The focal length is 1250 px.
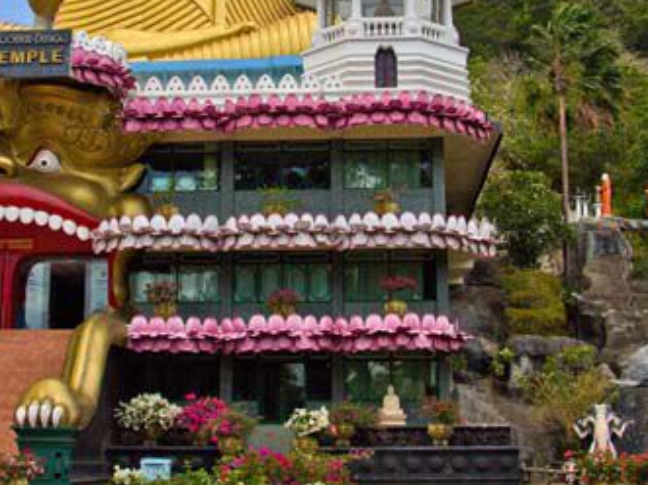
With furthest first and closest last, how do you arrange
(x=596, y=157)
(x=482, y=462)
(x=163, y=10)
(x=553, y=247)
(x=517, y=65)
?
(x=517, y=65) → (x=596, y=157) → (x=553, y=247) → (x=163, y=10) → (x=482, y=462)

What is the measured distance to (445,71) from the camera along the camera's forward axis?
1219 inches

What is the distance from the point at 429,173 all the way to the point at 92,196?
7983 mm

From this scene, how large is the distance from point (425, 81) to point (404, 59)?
744 mm

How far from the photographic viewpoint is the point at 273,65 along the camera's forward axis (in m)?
33.4

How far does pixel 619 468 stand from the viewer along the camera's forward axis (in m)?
20.9

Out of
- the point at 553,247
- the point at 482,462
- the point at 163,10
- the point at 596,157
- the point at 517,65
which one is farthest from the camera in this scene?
the point at 517,65

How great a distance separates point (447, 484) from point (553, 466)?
296 inches

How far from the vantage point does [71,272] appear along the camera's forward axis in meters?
37.6

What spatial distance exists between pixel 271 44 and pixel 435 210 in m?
8.38

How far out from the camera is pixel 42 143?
96.0ft

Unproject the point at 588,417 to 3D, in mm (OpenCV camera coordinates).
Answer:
(6593, 4349, 31784)

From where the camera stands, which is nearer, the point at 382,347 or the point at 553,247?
the point at 382,347

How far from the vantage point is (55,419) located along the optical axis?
2296cm

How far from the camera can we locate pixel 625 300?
4199cm

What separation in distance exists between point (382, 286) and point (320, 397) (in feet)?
9.72

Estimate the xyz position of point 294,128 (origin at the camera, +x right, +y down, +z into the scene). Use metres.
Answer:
(-0.68, -2.67, 29.03)

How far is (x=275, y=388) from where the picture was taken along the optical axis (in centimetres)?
2953

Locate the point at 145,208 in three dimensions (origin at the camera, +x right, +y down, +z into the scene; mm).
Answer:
(-4194, -810, 29354)

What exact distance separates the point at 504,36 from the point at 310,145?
43.0 metres

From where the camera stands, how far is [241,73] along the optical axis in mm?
33091

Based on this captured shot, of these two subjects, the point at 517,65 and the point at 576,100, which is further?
the point at 517,65

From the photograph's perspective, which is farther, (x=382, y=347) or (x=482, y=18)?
(x=482, y=18)
